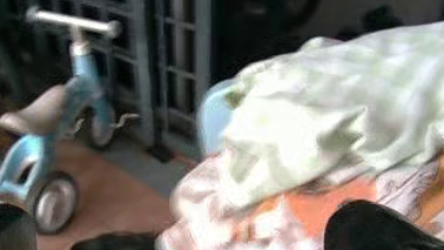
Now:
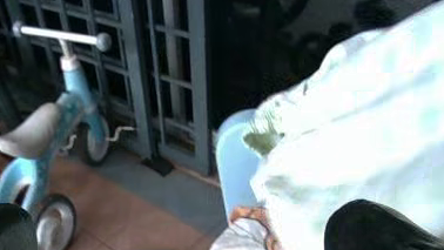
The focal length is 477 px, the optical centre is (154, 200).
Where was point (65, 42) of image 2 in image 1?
[77, 28]
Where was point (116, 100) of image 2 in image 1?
[123, 88]
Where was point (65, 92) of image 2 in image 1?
[74, 76]
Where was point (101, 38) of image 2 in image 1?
[112, 25]
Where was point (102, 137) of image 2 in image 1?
[108, 123]
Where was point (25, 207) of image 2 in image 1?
[29, 182]
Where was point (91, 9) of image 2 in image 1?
out of view
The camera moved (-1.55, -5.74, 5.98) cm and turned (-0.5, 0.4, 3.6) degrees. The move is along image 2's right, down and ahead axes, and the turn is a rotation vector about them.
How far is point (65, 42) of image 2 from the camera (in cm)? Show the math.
Match in image 1: (77, 28)
Lens distortion: small
With the camera's turn undone = (77, 28) rotated by (0.5, -0.4, -3.6) degrees = (63, 28)
Parallax in y = 28 - 42 = -14 px
Pixels from centre = 28 - 200 = -172 px
Depth = (focal length * move down - pixels from centre * move ahead) / parallax = (477 * (-5.74) - (-172) * 5.98) / (-14) = (-2737.98 - (-1028.56)) / (-14) = -1709.42 / (-14) = 122.1 cm
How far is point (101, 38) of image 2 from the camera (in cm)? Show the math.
Match in image 1: (112, 25)
Lens distortion: small
With the camera's turn undone = (112, 25) rotated by (0.5, -0.4, -3.6) degrees = (97, 23)
Parallax in y = 23 - 38 = -15 px
Pixels from centre = 23 - 200 = -177 px
Depth = (focal length * move down - pixels from centre * move ahead) / parallax = (477 * (-5.74) - (-177) * 5.98) / (-15) = (-2737.98 - (-1058.46)) / (-15) = -1679.52 / (-15) = 112.0 cm
